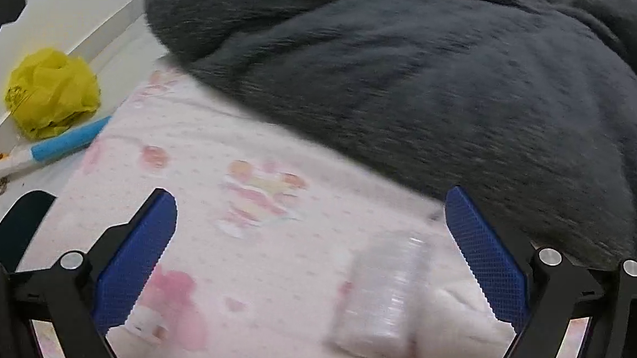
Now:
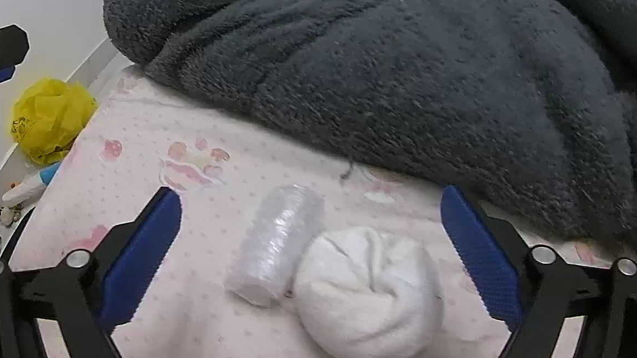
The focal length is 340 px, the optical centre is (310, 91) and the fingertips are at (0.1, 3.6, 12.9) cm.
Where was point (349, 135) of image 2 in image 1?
[449, 177]
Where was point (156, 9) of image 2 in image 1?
[221, 1]
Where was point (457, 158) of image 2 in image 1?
[552, 209]
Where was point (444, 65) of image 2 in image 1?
[550, 118]
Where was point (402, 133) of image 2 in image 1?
[507, 181]
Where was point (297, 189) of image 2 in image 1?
[413, 237]
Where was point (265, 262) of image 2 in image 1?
[391, 321]
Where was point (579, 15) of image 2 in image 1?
out of view
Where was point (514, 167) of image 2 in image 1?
[599, 221]
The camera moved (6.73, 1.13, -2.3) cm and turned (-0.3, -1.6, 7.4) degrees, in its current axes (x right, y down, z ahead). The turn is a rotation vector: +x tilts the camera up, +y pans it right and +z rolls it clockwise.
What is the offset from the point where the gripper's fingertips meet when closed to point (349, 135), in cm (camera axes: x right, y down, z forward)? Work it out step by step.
In image 1: (449, 177)
Lens distortion: too large to triangulate
Depth by eye: about 19.9 cm
Right of the camera = (x - centre x) * depth / focal length = (349 - 310) * 19.9 / 340 = 2.3 cm
Down from the camera = (y - centre y) * depth / focal length = (135 - 91) * 19.9 / 340 = 2.6 cm
From the fingertips = (right, down, depth) - fingertips = (2.3, 2.6, 19.9) - (0.1, 3.6, 12.9) = (2.2, -1.0, 7.0) cm
If I closed now, would that point be between the fingertips? no
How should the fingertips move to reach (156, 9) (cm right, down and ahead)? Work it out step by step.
In image 1: (221, 1)
Lens distortion: too large to triangulate
Depth by eye: about 27.5 cm
Right of the camera: about -13.7 cm
Down from the camera: about -7.3 cm
From the fingertips = (right, down, depth) - fingertips = (-13.7, -7.3, 27.5) - (0.1, 3.6, 12.9) = (-13.8, -10.9, 14.6) cm
If I closed now, would that point be between the fingertips? no
